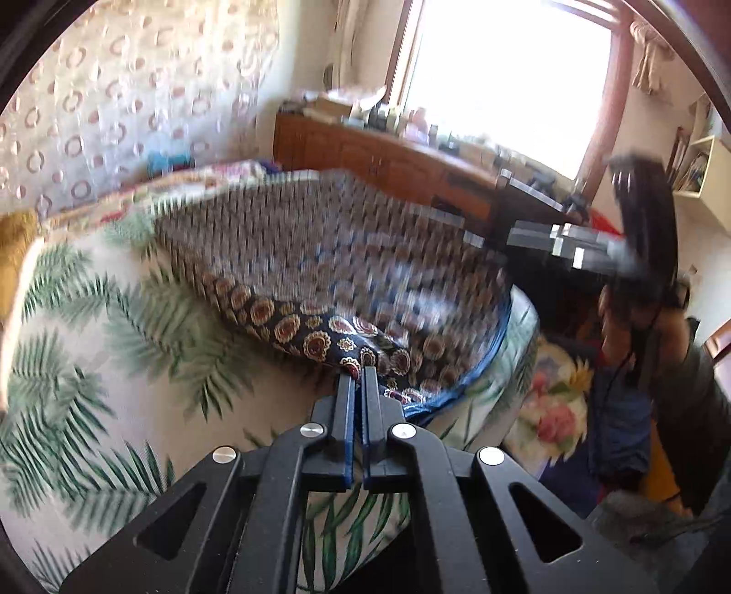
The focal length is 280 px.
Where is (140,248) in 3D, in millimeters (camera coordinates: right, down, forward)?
(-248, -68, 245)

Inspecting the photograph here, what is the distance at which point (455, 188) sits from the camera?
117.6cm

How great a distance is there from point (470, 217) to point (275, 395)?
126.2 cm

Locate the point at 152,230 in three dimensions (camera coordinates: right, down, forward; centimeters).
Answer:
(-25.2, -9.5, 26.9)

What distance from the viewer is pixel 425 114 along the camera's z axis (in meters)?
1.316

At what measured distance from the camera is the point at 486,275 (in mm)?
267

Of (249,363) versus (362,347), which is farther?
(249,363)

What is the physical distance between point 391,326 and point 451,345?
46mm

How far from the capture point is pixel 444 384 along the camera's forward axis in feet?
0.558

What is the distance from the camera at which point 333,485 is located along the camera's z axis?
0.221 ft

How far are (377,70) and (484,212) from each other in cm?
134.1

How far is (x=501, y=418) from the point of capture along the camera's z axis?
23.1 cm

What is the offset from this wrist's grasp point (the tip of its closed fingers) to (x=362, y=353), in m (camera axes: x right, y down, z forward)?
(0.003, -0.012, 0.012)

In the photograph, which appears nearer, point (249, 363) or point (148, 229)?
point (249, 363)

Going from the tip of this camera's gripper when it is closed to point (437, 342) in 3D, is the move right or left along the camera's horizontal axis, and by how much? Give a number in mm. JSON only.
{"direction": "right", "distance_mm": 56}

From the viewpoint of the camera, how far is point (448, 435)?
0.178 meters

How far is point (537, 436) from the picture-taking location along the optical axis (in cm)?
42.9

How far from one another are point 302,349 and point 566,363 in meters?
0.657

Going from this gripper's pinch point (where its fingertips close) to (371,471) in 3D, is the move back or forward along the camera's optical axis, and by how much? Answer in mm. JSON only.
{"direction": "back", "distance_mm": 63}

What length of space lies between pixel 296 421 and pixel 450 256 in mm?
219

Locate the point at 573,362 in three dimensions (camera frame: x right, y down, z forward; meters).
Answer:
(0.515, 0.129, 0.524)

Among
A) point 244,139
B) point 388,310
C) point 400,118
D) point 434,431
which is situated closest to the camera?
point 434,431

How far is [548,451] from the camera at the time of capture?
400 millimetres

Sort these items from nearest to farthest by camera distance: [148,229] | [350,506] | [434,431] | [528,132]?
[350,506]
[434,431]
[148,229]
[528,132]

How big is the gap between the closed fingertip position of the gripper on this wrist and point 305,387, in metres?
0.065

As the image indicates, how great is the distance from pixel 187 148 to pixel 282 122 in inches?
28.77

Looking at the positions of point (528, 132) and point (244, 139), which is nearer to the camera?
point (528, 132)
